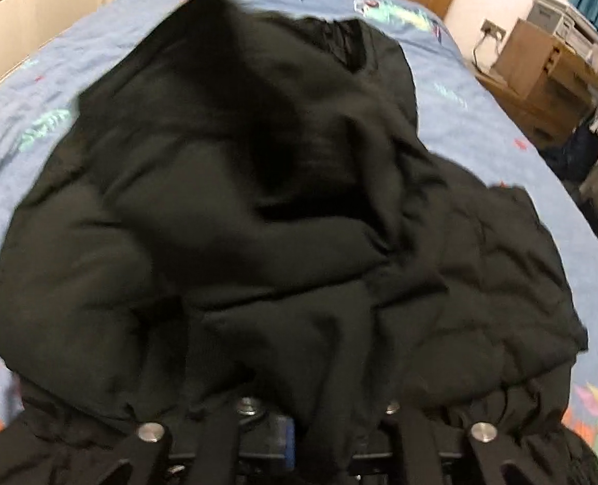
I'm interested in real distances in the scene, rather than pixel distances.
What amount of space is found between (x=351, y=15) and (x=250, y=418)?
119.7cm

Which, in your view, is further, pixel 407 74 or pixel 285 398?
pixel 407 74

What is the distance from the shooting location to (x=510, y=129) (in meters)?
0.650

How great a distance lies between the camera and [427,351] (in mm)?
170

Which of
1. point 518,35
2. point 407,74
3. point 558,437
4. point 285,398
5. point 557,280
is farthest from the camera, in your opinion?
point 518,35

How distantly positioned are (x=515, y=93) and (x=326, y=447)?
1.848 meters

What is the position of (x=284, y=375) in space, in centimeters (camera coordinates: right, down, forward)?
(-0.4, 3.2, 7.3)

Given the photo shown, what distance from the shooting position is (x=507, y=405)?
0.524ft

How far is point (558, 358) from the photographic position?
17.4 centimetres

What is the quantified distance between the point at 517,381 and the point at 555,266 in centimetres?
12.0

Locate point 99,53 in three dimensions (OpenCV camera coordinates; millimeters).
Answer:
(-424, -404, 488)

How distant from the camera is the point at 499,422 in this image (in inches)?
6.16

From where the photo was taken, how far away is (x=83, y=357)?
0.104 metres

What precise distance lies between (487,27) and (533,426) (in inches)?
77.45

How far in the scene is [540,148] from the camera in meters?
1.410

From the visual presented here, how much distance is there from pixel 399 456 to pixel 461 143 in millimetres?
555

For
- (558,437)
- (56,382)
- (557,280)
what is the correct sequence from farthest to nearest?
(557,280) > (558,437) > (56,382)

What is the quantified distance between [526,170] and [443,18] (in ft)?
4.284

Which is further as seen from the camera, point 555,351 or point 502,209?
point 502,209

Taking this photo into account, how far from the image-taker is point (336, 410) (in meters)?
0.069

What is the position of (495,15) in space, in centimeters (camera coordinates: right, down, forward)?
(106.6, -130.9, 118.9)

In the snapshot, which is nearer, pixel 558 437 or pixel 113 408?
pixel 113 408

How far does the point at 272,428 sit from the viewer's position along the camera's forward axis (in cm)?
7.0
